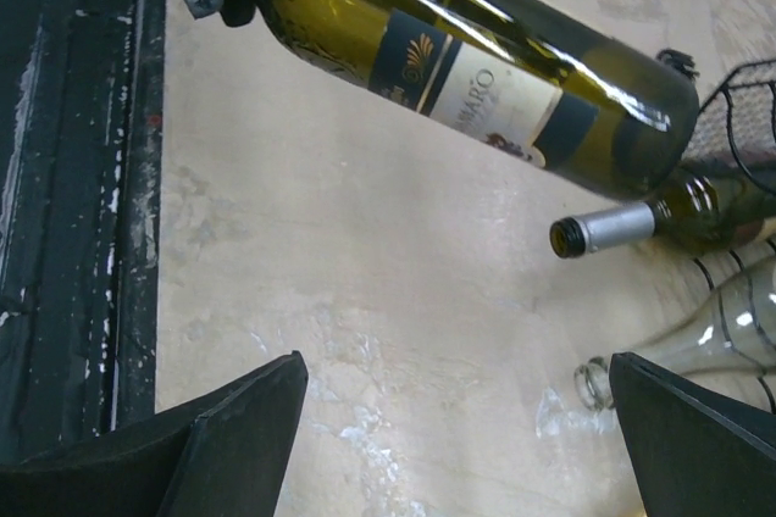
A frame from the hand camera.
**Would a 0.3m advance along the gripper axis move the fingertips beyond the level of the wine bottle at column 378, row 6?**
Yes.

**Is the wine bottle located right or left of the gripper in the camera view?**
Left.

